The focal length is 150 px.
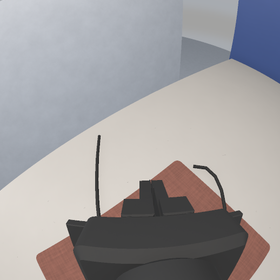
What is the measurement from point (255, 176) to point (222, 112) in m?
0.16

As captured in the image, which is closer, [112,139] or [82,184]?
[82,184]

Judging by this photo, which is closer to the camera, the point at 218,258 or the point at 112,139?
the point at 218,258

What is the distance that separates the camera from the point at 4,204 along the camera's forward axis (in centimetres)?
19.4

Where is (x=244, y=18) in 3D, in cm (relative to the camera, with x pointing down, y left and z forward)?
(-50.4, -42.6, 38.5)

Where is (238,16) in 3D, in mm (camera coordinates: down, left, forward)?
(-521, -408, 399)

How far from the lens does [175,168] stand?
230 mm

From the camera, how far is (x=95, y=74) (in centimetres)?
56.3

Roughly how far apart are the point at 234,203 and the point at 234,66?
1.812ft

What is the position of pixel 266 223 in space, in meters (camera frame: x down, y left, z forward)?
(0.124, -0.190, 0.151)

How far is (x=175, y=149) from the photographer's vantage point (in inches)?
9.97

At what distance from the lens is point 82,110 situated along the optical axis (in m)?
0.62

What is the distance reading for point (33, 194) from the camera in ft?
0.69

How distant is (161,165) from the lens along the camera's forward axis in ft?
0.77

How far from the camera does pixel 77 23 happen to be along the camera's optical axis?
38.5 cm

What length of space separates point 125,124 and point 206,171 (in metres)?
0.17

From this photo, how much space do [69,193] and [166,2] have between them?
824 mm

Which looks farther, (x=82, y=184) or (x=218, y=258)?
(x=82, y=184)

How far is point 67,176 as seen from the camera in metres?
0.23

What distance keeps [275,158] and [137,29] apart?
66.2 cm

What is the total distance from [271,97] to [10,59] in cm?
83.1
